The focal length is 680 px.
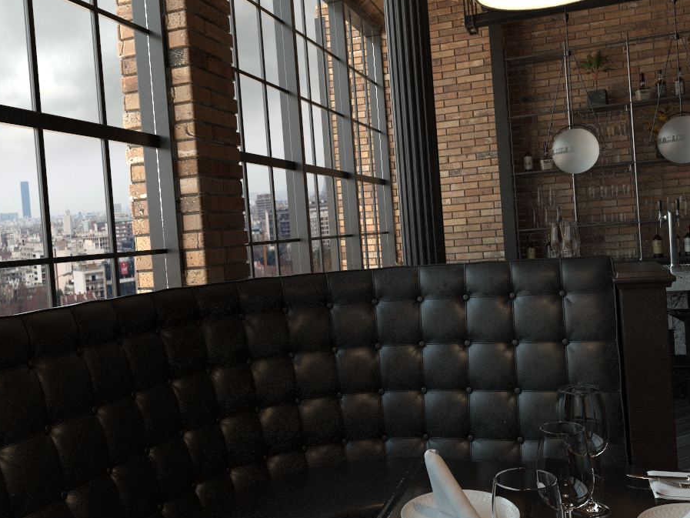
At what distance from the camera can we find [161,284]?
3310mm

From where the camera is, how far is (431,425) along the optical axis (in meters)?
2.58

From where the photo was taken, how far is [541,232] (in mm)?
7203

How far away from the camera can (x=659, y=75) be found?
21.5 ft

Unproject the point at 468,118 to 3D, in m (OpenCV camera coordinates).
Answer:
(1.26, -1.44, 6.98)

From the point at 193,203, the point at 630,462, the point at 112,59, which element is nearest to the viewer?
the point at 630,462

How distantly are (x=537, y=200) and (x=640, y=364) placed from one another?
4.80 m

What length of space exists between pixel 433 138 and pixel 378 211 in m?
3.92

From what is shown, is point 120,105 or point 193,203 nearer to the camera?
point 120,105

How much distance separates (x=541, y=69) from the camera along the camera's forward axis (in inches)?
279

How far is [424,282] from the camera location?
8.76 feet

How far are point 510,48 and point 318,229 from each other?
3.32 meters

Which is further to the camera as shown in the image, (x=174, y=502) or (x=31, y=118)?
(x=31, y=118)

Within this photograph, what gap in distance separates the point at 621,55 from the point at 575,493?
667 cm

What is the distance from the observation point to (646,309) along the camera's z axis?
2.31m

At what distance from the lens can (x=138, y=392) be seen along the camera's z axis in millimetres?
2128

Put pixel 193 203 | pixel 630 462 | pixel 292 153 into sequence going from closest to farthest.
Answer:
pixel 630 462
pixel 193 203
pixel 292 153

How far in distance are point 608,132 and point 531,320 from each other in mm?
4736

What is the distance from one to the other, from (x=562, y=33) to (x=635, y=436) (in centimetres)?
564

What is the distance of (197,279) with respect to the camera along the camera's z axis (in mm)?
3327

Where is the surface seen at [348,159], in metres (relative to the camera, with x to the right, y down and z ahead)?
(0.03, -0.89, 6.09)

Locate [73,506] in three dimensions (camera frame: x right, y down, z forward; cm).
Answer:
(-70, 64, 177)

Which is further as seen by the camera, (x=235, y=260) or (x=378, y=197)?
(x=378, y=197)
